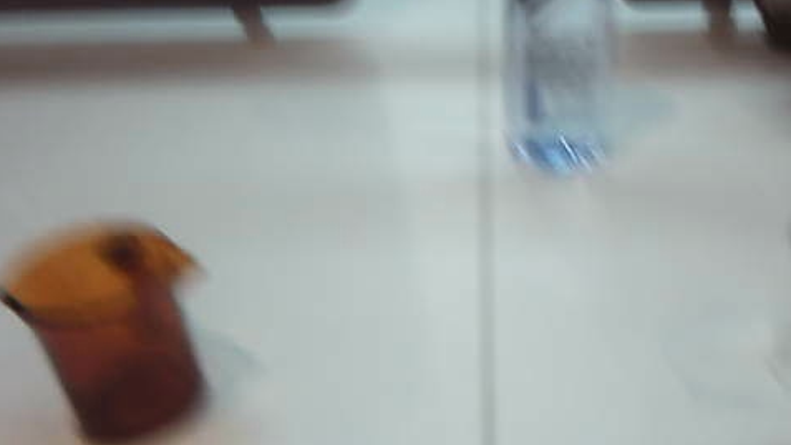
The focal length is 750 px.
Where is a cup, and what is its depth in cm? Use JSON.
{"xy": [106, 329], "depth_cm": 25.6}
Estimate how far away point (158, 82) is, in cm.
58.8
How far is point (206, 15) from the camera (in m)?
0.66
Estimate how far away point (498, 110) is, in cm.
52.7
